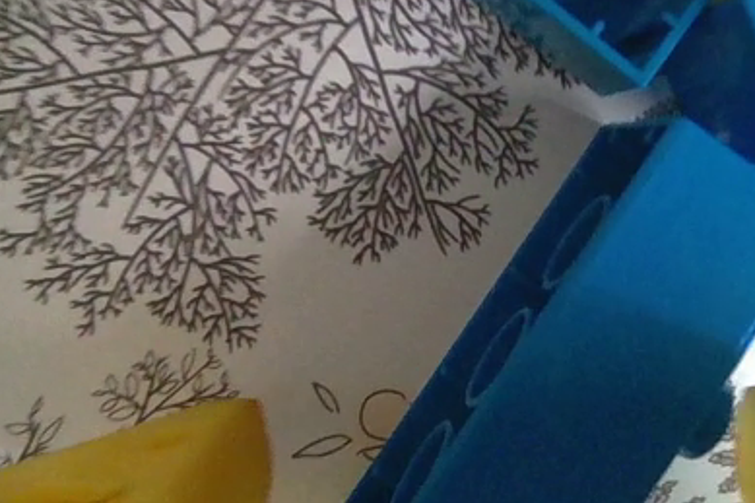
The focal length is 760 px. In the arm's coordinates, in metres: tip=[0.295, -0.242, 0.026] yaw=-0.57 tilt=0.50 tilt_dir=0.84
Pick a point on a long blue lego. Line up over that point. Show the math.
Long blue lego: at (608, 348)
Going straight down, the gripper lands at: (502, 431)
Offset right in the image ≈ 0.007 m
Offset up in the image ≈ 0.014 m
Image right, in the arm's axes = (cos(yaw), sin(yaw)) = (cos(-0.57), sin(-0.57)) = (0.842, -0.540)
Image up, in the arm's axes = (-sin(yaw), cos(yaw)) = (0.540, 0.842)
Move = offset right * image right + offset up * image up = 0.007 * (0.842, -0.540) + 0.014 * (0.540, 0.842) = (0.013, 0.008) m
Target = tip + move = (0.295, -0.242) + (0.013, 0.008) = (0.308, -0.234) m
Length of the move = sqrt(0.013^2 + 0.008^2) = 0.015 m
Lined up before moving (within 0.02 m)? 0.015 < 0.02, so yes
